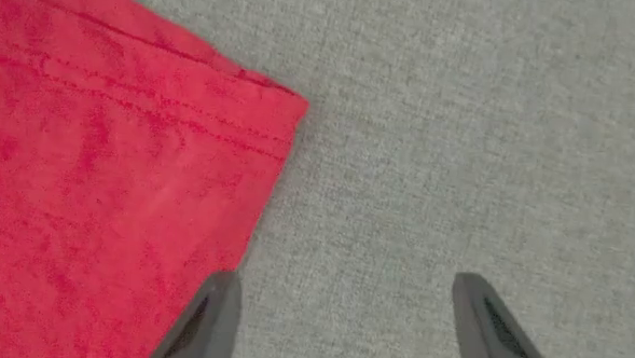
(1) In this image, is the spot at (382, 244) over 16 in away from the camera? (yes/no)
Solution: No.
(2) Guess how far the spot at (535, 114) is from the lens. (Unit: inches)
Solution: Approximately 7.6 in.
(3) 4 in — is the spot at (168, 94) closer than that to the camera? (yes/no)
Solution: No.
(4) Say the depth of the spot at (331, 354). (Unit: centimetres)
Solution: Approximately 17.8 cm.
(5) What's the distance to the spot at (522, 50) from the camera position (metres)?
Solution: Approximately 0.192 m.
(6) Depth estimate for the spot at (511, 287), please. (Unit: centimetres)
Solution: Approximately 19.2 cm.
